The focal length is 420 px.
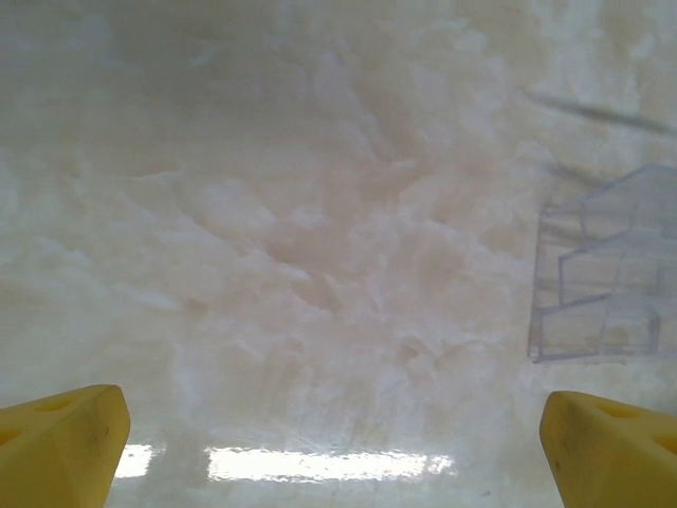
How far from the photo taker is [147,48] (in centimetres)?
19.7

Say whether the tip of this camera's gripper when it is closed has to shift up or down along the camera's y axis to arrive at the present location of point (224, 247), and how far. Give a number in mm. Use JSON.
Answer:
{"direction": "up", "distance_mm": 40}

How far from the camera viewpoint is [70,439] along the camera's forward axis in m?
0.075

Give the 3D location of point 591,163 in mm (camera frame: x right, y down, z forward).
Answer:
(172, -62, 273)

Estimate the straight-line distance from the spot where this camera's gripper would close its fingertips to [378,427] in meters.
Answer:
0.160

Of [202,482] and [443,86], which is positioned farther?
[443,86]

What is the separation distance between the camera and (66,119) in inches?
7.42

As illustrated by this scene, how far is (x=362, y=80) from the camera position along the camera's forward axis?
227 mm

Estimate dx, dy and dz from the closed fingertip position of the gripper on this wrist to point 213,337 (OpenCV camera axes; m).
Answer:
(-0.061, 0.006, 0.117)

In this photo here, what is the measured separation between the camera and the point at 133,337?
20.1 cm

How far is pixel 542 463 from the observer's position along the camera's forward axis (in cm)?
27.2

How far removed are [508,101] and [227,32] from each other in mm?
167

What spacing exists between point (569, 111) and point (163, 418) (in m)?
0.301

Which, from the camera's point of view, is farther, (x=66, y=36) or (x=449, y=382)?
(x=449, y=382)

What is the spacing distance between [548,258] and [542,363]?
0.068 meters

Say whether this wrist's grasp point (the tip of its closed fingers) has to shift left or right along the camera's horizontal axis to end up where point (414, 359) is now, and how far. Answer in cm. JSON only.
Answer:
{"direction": "right", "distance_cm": 4.7}

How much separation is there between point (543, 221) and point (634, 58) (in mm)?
132

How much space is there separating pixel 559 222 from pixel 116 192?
25.9cm

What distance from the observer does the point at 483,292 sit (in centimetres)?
25.4

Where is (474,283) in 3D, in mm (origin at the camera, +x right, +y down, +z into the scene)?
(87, 15, 252)

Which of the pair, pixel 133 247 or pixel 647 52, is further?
pixel 647 52

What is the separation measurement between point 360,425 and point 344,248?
0.101m

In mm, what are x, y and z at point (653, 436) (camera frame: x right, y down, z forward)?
(54, 30, 69)

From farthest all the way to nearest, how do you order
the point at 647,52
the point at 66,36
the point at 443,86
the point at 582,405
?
1. the point at 647,52
2. the point at 443,86
3. the point at 66,36
4. the point at 582,405

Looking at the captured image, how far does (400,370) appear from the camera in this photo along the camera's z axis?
0.241 meters

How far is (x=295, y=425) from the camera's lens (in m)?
0.225

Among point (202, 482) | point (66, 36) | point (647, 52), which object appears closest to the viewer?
point (66, 36)
